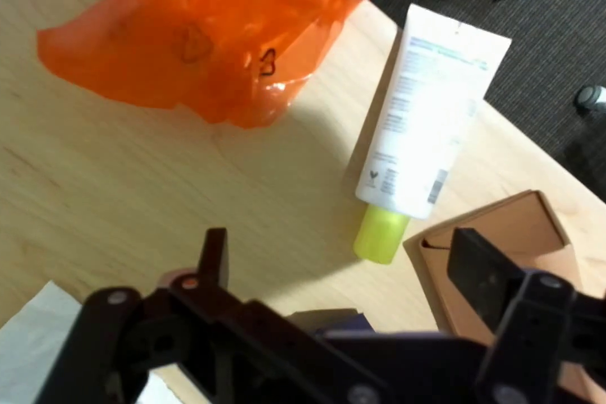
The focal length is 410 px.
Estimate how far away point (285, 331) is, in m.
0.089
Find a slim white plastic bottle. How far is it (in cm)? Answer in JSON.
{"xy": [421, 129], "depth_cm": 19.9}
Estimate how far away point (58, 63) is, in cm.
16.4
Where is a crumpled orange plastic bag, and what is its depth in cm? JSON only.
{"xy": [193, 56], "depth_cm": 20.2}
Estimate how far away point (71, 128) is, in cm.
22.9
